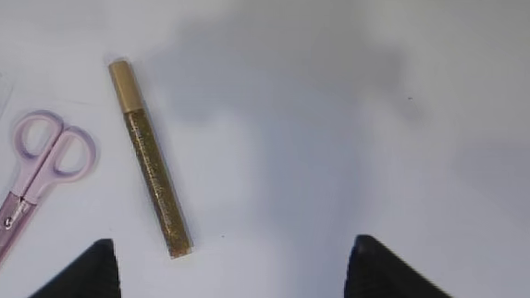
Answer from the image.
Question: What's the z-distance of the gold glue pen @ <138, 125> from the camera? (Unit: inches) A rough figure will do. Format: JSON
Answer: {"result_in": 11}

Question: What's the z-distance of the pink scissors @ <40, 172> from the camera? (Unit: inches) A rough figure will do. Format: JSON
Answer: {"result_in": 12}

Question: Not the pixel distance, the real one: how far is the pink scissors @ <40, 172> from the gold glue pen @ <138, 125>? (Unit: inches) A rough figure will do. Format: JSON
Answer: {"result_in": 3}

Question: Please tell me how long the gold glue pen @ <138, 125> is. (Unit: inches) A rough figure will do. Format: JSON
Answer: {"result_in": 5}

